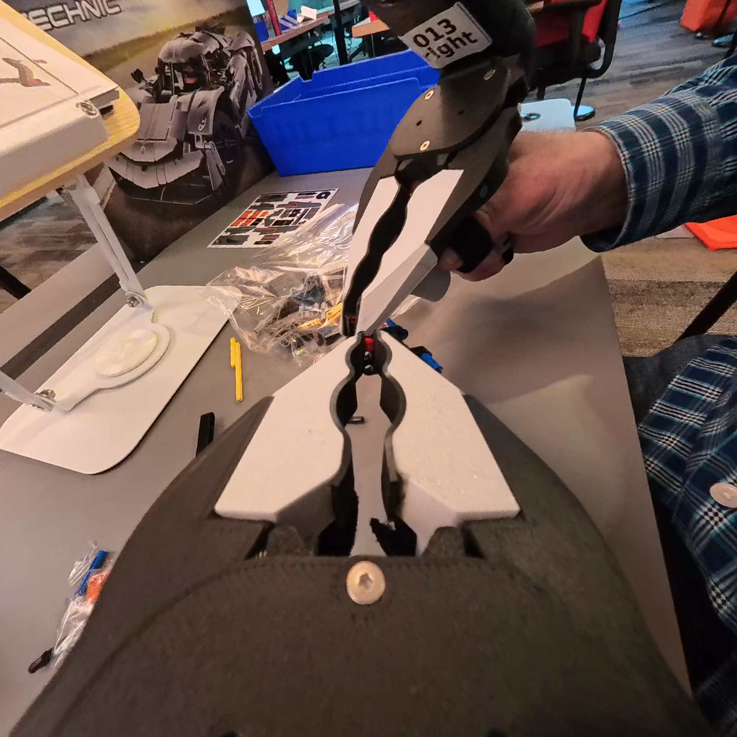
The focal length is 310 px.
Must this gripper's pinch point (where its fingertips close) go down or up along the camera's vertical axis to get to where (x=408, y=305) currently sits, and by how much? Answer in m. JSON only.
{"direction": "up", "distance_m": 0.043}

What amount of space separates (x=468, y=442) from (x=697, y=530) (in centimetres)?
15.5

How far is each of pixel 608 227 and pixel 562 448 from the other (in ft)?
0.550

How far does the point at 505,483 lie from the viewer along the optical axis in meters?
0.069

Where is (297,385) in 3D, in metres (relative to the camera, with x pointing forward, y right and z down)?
(0.099, -0.023, 0.005)

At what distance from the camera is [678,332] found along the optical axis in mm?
1006

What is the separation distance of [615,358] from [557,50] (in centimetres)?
207.5

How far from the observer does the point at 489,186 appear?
0.498 feet

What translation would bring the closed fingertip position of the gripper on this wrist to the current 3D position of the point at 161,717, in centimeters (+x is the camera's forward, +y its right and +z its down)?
(-11.4, -2.5, 5.8)

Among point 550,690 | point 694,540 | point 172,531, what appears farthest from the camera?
point 694,540

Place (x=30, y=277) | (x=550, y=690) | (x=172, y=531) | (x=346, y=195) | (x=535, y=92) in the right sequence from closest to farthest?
(x=550, y=690), (x=172, y=531), (x=346, y=195), (x=535, y=92), (x=30, y=277)

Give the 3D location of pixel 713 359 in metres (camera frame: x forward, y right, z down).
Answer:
(0.205, 0.228, -0.006)

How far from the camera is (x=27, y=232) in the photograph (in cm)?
298.2

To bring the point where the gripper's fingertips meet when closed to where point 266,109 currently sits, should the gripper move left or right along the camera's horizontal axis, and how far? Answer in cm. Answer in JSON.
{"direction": "left", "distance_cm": 15.9}

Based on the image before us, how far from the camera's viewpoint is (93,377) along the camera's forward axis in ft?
1.005

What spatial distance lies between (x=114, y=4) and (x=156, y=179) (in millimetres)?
172

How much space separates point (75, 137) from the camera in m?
0.223

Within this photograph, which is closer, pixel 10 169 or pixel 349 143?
pixel 10 169

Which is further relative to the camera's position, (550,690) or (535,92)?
(535,92)

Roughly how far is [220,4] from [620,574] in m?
0.729

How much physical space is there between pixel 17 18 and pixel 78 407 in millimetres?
320

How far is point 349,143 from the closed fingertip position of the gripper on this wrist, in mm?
485

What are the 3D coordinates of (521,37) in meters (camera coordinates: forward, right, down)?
(0.158, 0.078, -0.169)

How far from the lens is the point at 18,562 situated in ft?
0.690

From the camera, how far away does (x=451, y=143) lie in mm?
160

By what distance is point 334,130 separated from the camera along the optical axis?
48.1 cm

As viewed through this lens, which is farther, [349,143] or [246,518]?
[349,143]
